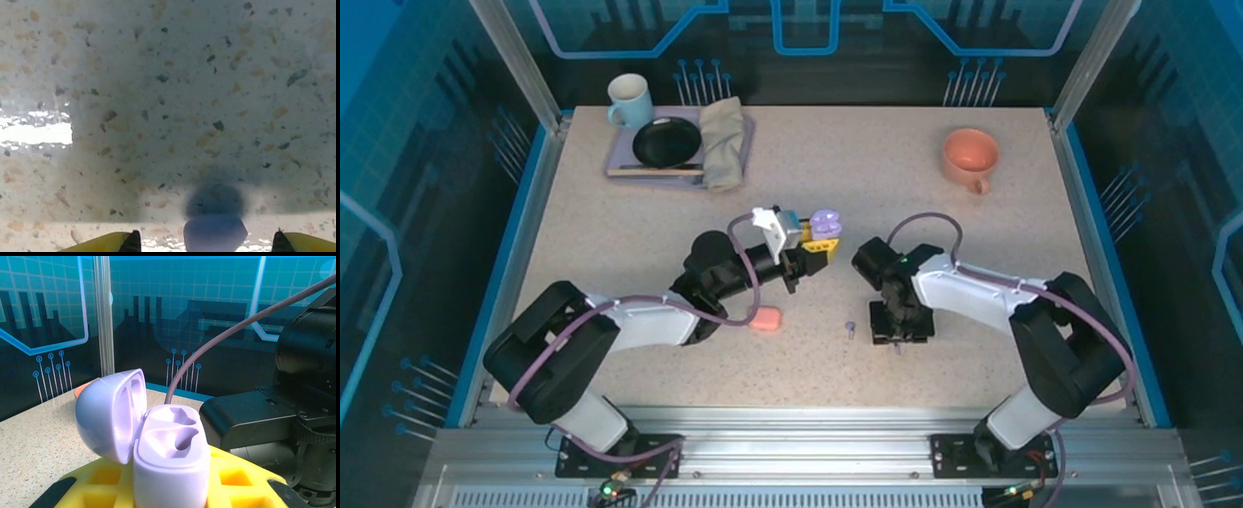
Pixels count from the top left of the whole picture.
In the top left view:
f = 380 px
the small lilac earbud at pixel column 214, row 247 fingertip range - 0.2 centimetres
